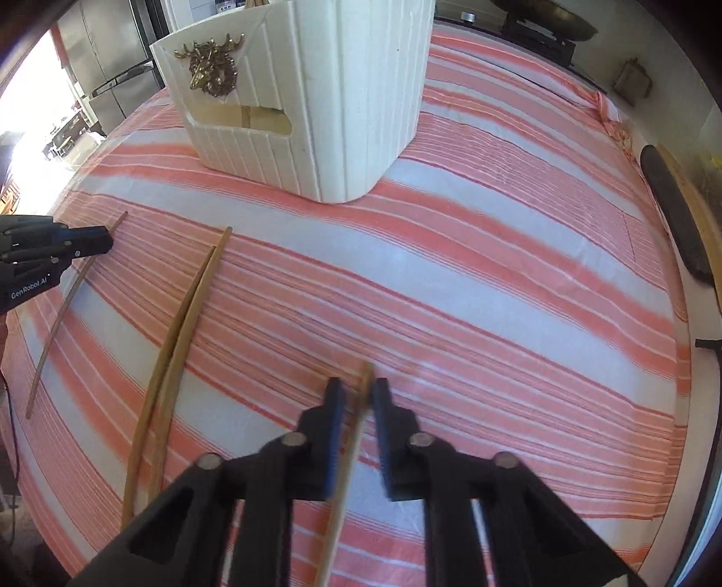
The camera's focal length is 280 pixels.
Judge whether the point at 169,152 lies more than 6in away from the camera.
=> yes
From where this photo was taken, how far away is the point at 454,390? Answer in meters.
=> 0.123m
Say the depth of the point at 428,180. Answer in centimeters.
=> 16.9cm
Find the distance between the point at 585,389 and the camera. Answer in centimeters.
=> 11.8cm
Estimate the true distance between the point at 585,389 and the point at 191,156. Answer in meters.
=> 0.351m
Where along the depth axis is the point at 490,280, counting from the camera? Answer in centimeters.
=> 14.3cm
